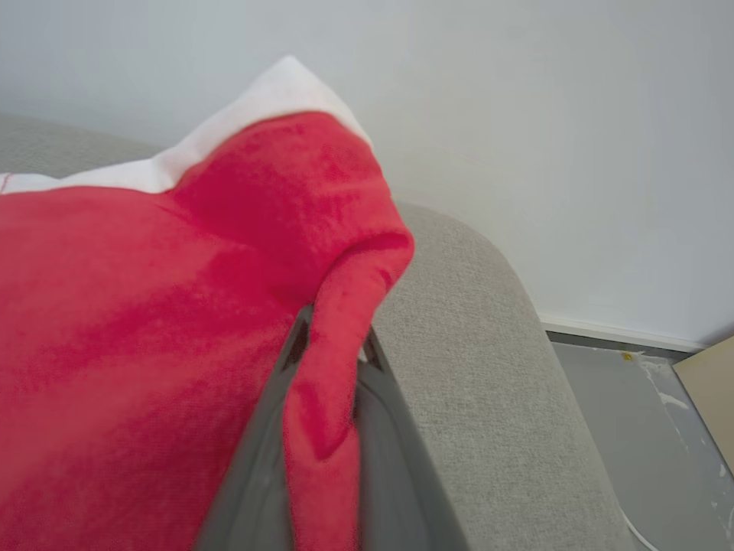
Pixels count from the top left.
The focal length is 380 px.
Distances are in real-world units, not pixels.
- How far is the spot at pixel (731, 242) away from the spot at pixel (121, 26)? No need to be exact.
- About 93 centimeters
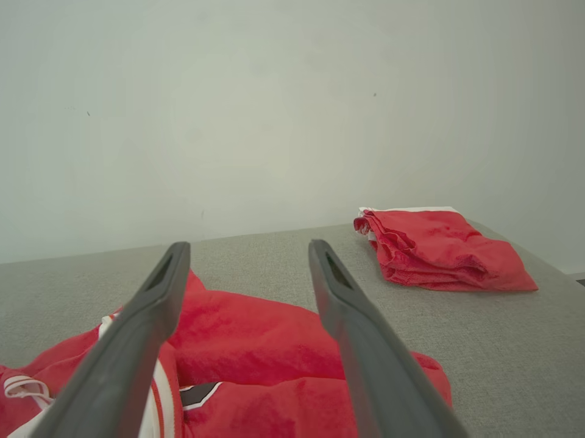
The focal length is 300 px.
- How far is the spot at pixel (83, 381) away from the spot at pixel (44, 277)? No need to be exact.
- About 50 centimeters
